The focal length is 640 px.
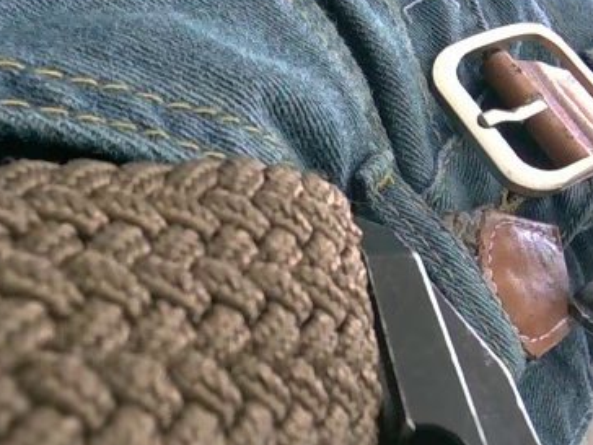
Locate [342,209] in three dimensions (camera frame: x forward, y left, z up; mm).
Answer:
(71, -5, 1)

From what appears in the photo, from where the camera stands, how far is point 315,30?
4.86 inches

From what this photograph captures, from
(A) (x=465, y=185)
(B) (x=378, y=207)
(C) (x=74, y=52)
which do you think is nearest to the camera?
(C) (x=74, y=52)

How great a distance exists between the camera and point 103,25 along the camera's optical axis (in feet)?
0.292

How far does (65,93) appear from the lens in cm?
7.6

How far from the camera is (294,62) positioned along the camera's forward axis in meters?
0.114

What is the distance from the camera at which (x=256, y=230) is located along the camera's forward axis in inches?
2.38

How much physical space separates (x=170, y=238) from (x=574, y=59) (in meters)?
0.142

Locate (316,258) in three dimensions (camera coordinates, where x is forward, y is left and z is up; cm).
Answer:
(6.3, -0.2, -0.3)

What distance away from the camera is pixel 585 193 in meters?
0.170

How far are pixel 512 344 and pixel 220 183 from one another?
7.1 centimetres

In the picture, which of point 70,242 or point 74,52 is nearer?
point 70,242

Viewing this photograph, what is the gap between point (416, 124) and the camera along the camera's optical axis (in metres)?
0.133

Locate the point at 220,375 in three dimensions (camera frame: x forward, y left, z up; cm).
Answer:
(5.2, 0.6, -1.3)

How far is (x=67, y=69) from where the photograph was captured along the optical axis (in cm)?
7.9

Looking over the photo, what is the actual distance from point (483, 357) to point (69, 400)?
41 millimetres

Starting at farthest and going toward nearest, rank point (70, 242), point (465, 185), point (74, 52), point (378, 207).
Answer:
1. point (465, 185)
2. point (378, 207)
3. point (74, 52)
4. point (70, 242)

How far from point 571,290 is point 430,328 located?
116 millimetres

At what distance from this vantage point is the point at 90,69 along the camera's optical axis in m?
0.081

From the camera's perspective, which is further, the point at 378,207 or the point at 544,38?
the point at 544,38

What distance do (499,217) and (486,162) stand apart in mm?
13

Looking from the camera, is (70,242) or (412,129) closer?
(70,242)

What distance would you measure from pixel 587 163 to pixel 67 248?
12.5 cm
